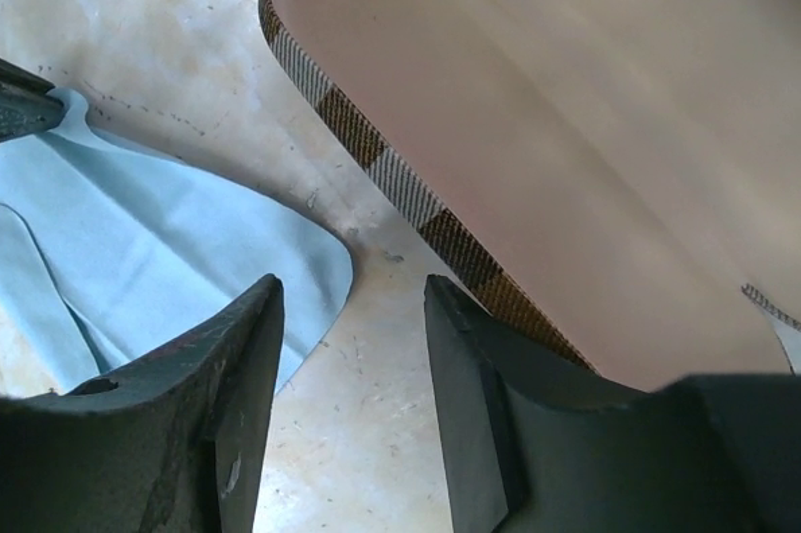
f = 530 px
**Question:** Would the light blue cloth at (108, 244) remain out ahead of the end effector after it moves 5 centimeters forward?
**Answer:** No

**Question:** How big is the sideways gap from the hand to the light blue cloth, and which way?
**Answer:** 8.9 centimeters left

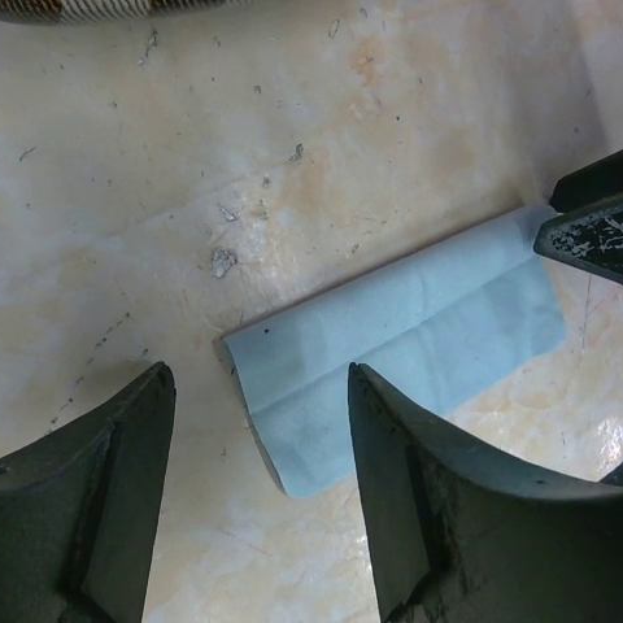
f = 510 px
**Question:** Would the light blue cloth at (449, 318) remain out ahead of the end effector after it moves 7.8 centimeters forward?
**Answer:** No

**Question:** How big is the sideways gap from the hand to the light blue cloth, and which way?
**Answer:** 7.1 centimeters right

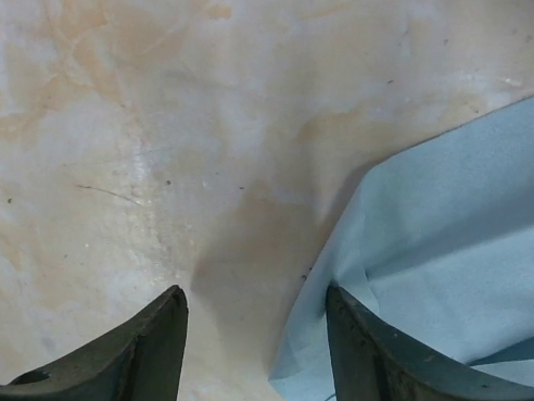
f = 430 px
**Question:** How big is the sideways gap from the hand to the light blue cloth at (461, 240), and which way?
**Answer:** 6.7 centimeters right

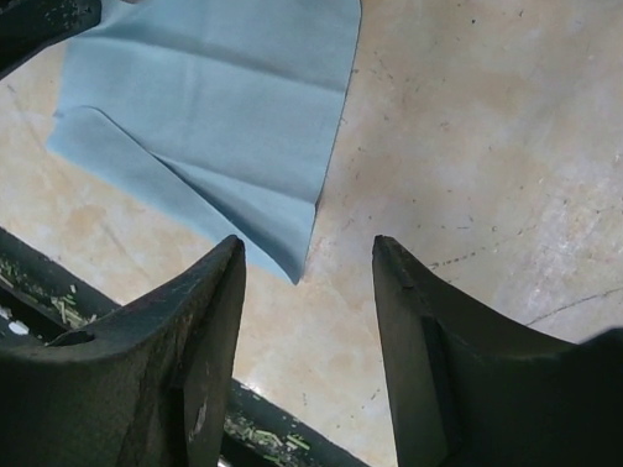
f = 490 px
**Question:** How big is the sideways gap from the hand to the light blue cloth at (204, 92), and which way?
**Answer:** 4.8 centimeters left

